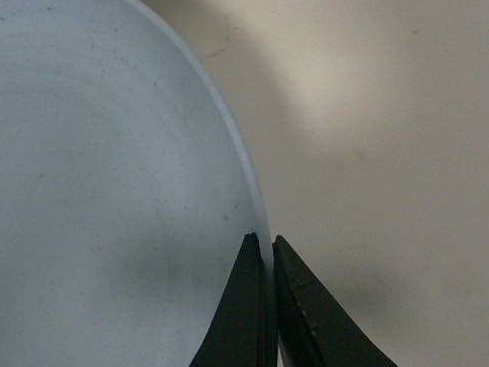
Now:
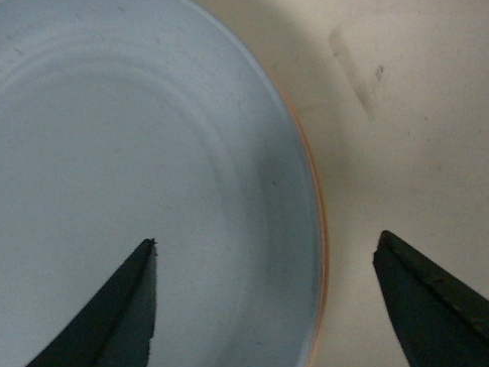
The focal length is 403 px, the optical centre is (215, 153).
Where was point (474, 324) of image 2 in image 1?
on the gripper
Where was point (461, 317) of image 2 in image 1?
on the gripper
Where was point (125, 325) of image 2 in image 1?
on the gripper
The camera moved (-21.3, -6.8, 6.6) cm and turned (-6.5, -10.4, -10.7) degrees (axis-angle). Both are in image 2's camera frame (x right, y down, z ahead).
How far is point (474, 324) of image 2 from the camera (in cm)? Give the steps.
Match in image 1: it moves with the camera, so can't triangulate
Estimated depth ≈ 7.2 cm
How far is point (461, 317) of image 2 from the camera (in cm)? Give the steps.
Match in image 1: it moves with the camera, so can't triangulate
Estimated depth ≈ 7.3 cm
